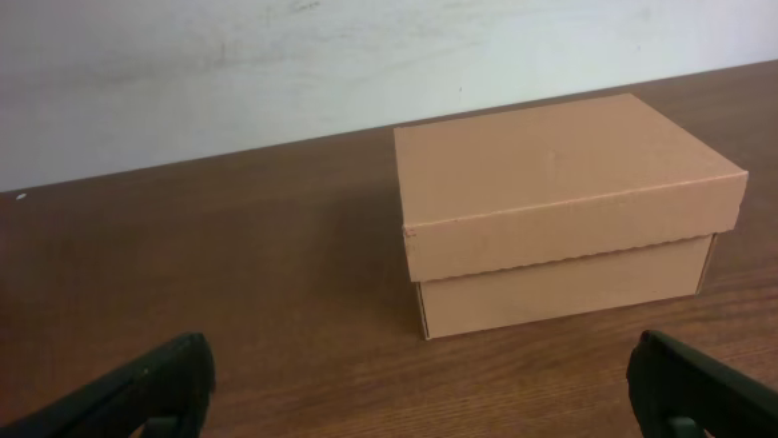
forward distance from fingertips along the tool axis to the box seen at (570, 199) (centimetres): 14.5
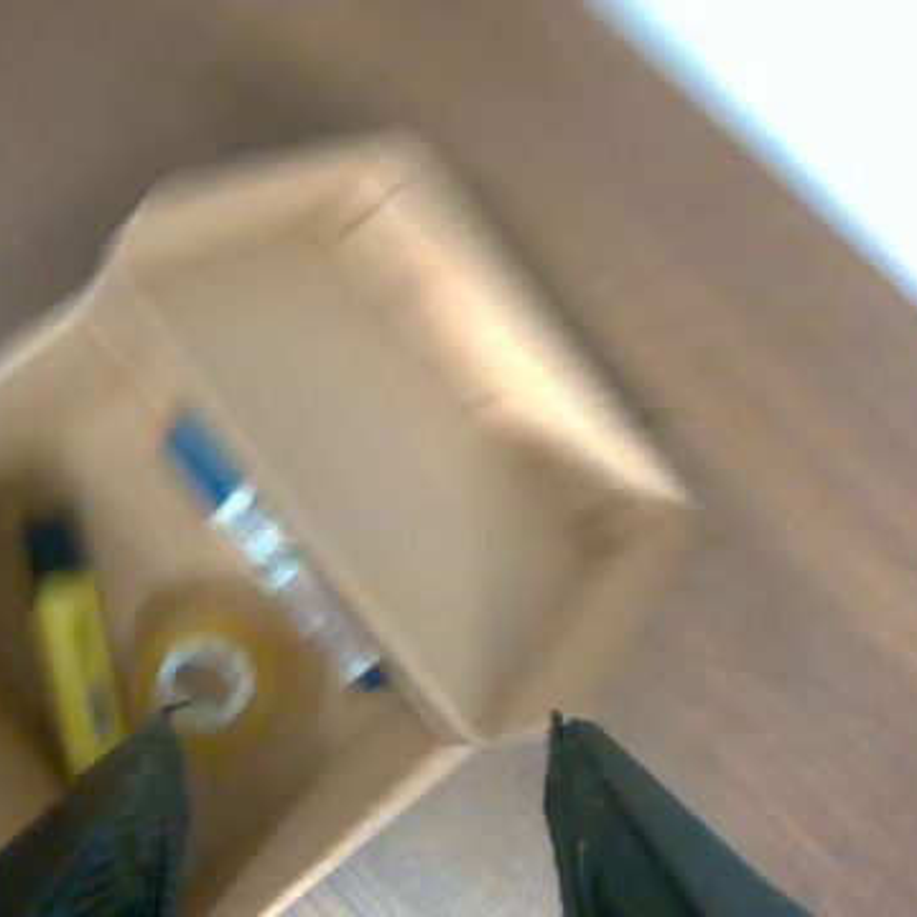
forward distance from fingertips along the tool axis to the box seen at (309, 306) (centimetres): 25.1
